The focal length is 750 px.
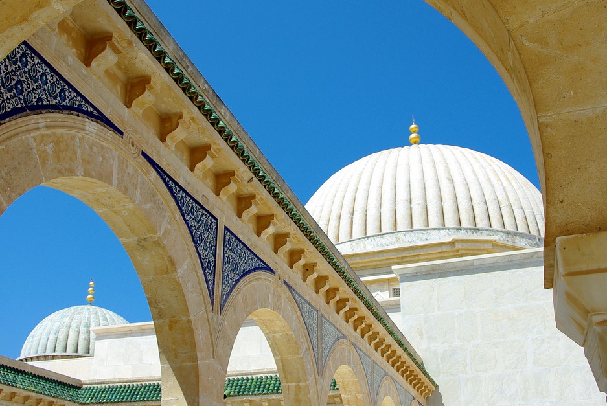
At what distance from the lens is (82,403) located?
13.4 m

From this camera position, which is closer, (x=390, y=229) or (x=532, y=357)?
(x=532, y=357)

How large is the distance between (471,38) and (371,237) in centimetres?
1747

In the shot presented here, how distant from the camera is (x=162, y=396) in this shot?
5.73m

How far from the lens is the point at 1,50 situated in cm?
258

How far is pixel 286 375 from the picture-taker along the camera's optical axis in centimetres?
827

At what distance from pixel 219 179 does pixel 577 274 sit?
4.86 metres

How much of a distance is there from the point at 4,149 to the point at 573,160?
2.84 meters

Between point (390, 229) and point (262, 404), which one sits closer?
point (262, 404)

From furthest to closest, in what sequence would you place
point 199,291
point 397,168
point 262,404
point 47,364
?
point 397,168
point 47,364
point 262,404
point 199,291

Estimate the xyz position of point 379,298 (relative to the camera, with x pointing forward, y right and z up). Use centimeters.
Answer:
(1766, 181, -225)

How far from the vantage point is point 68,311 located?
962 inches

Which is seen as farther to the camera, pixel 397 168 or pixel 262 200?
pixel 397 168

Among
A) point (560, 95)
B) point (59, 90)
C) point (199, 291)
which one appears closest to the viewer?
point (560, 95)

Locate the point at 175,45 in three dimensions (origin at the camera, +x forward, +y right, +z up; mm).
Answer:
(5221, -886, 1098)

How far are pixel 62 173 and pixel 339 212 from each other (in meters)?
17.1

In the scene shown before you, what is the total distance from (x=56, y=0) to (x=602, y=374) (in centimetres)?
207

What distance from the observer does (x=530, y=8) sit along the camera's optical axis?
6.20 feet

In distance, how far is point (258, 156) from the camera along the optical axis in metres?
6.81

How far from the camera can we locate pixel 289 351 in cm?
813

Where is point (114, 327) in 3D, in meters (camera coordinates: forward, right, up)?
(16.07, -4.02, -2.67)

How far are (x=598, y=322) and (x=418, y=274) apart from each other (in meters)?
14.5

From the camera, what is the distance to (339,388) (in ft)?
34.2
